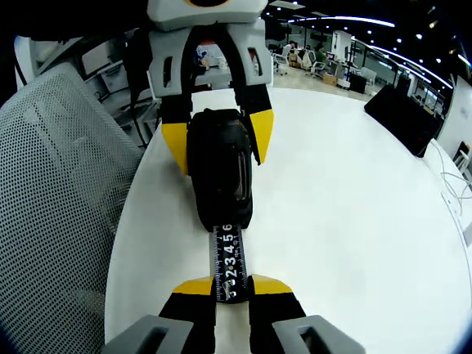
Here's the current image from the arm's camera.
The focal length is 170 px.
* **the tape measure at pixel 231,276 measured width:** 23 millimeters
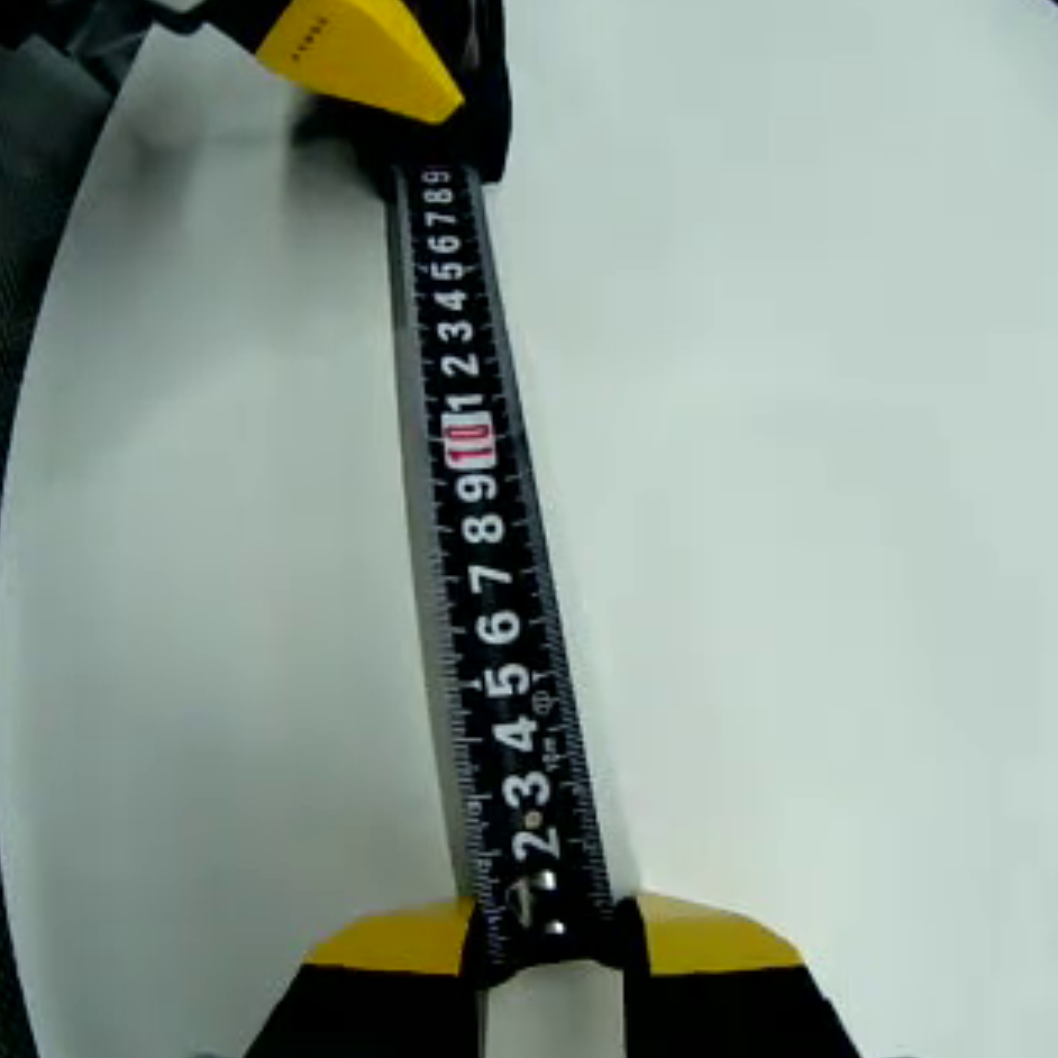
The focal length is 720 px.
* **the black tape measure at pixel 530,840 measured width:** 23 millimeters
